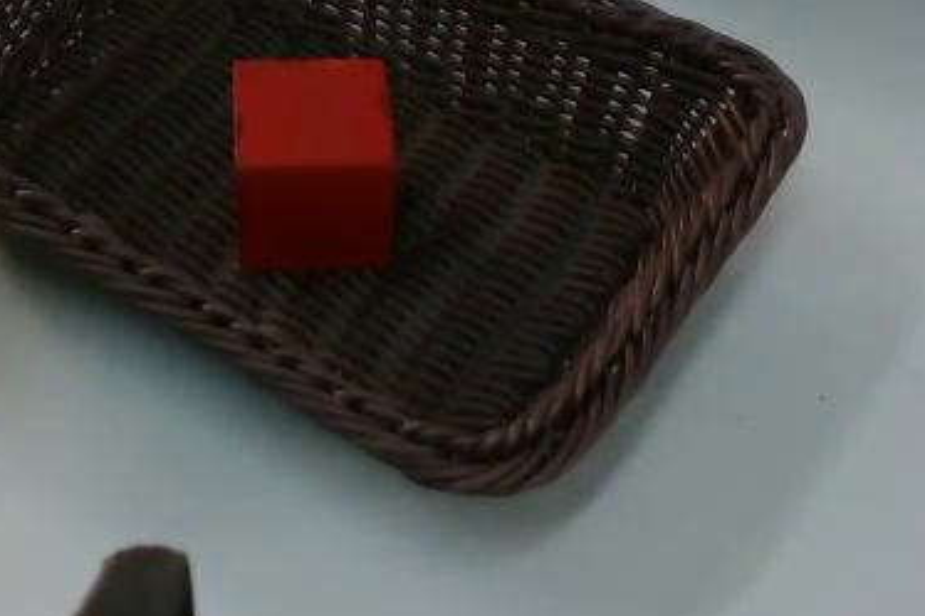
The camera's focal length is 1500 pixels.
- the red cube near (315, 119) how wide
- 4.9cm
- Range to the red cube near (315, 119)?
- 47.3cm
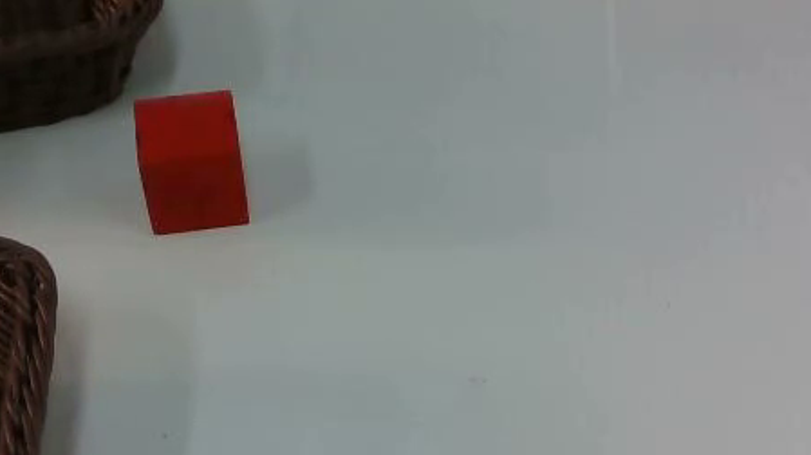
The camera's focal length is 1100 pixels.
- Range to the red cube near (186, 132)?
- 53.4cm
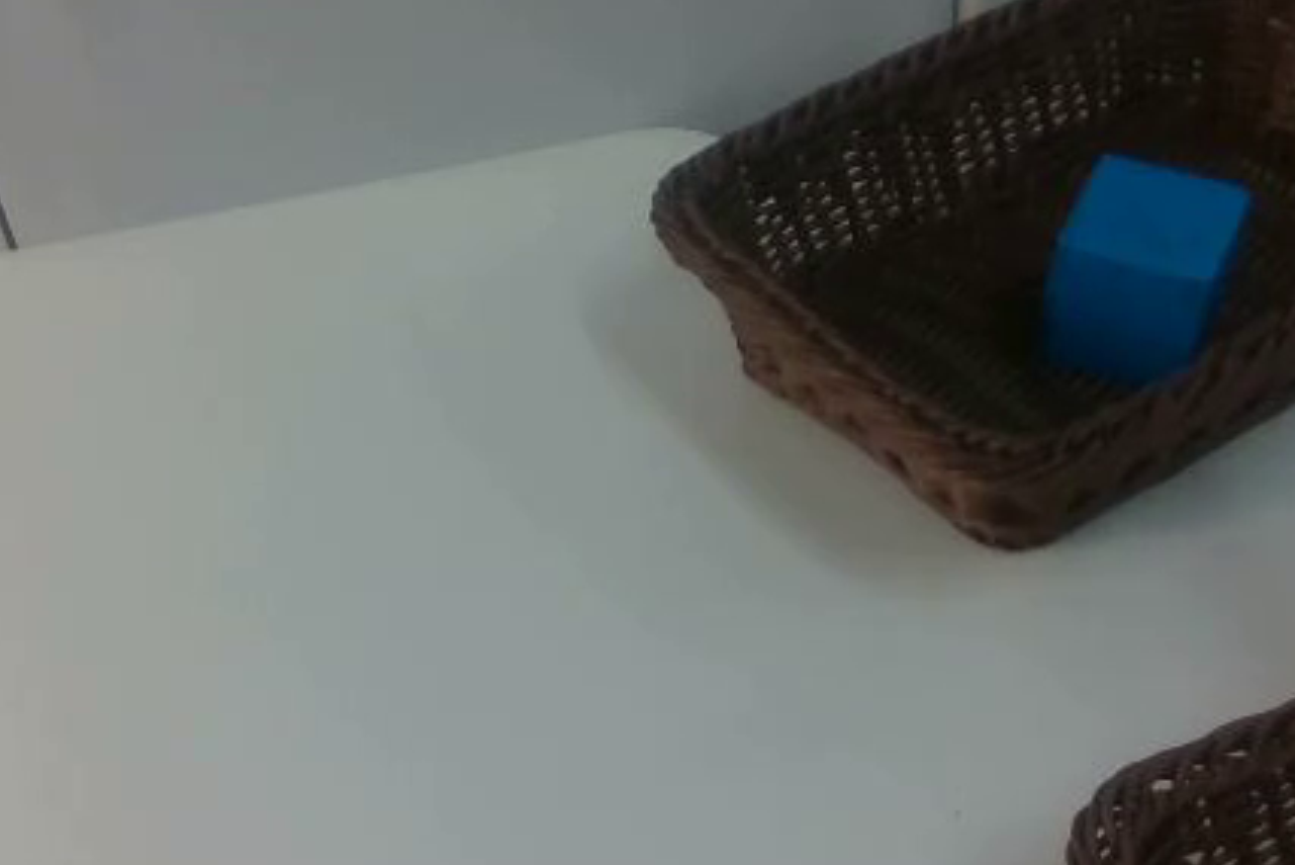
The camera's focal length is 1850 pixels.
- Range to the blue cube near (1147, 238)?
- 59.2cm
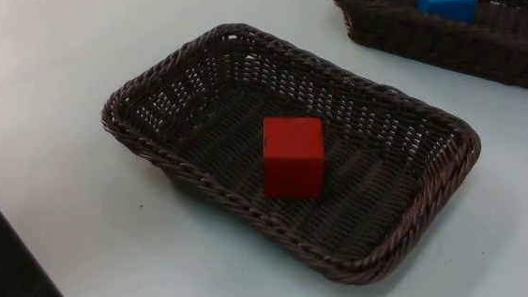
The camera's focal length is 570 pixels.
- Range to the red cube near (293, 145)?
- 46.8cm
